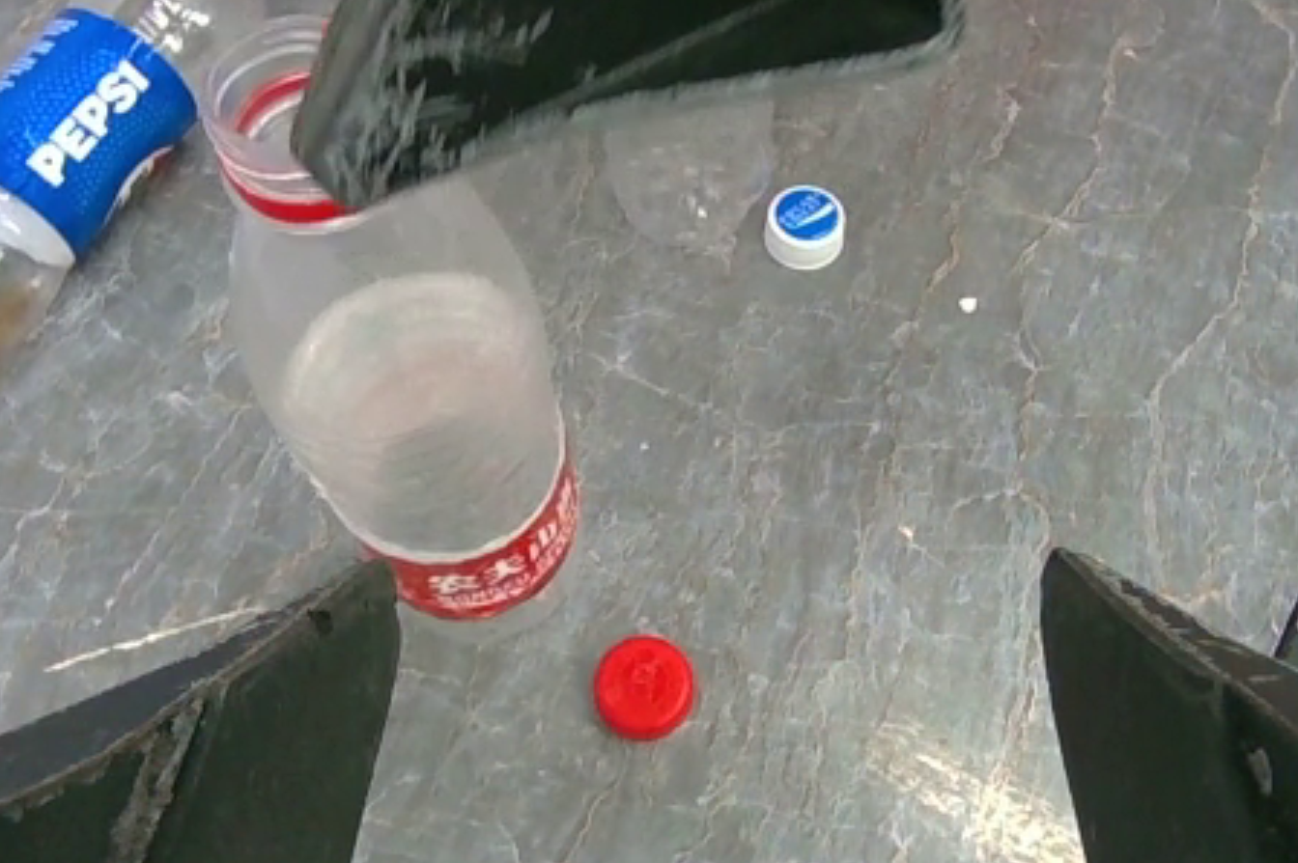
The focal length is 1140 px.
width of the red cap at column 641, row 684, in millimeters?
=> ~31 millimeters
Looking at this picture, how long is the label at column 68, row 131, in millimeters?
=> ~74 millimeters
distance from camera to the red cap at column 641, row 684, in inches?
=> ~13.9 inches
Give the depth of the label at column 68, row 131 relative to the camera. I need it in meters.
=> ~0.394 meters
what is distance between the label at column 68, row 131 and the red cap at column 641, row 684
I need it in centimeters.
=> ~27.8 centimeters
